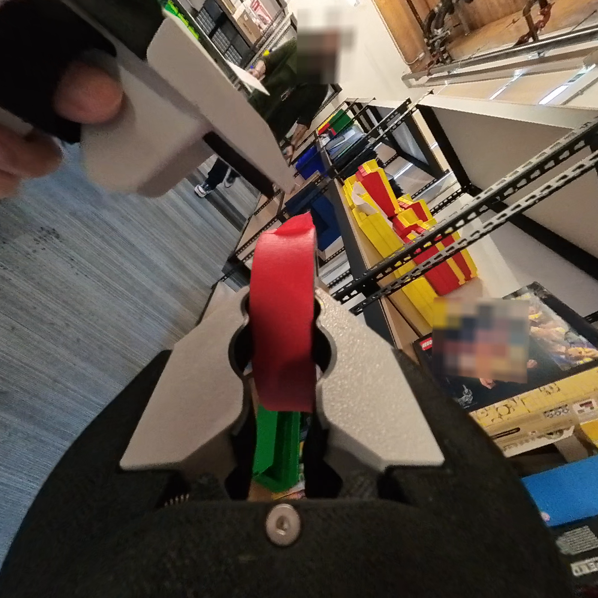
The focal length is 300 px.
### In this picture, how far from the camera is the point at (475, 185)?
1.87 m.

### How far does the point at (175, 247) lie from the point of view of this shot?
2.27 m.

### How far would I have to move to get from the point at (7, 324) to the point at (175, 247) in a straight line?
1.26 m.

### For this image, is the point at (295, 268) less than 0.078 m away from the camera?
No.

